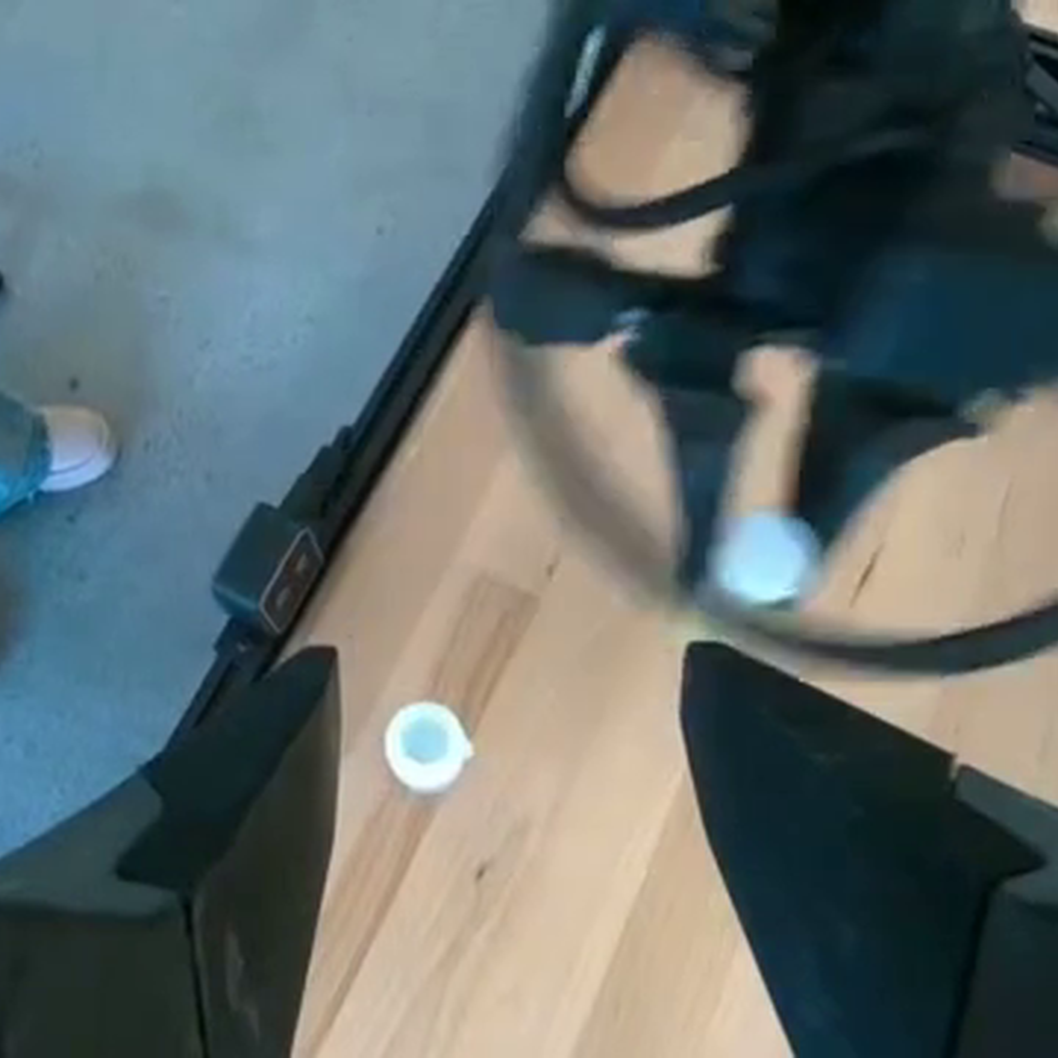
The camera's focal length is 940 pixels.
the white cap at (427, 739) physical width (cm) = 3.6
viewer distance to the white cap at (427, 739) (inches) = 14.8
